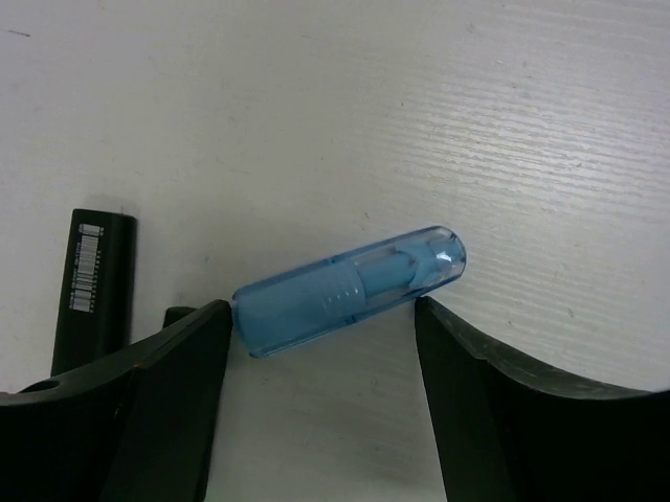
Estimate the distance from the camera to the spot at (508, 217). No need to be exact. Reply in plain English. The depth is 146mm.
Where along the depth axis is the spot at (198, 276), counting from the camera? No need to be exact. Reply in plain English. Looks like 160mm.
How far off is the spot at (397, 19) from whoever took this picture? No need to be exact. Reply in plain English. Roughly 144mm from the viewpoint.
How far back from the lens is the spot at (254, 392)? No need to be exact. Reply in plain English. That's 161mm.
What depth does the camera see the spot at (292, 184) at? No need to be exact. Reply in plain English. The depth is 153mm.
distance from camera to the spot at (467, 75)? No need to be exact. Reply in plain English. I'd estimate 143mm.
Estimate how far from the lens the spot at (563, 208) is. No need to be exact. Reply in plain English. The depth is 143mm.
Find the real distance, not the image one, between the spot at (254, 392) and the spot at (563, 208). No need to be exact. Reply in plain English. About 133mm apart.
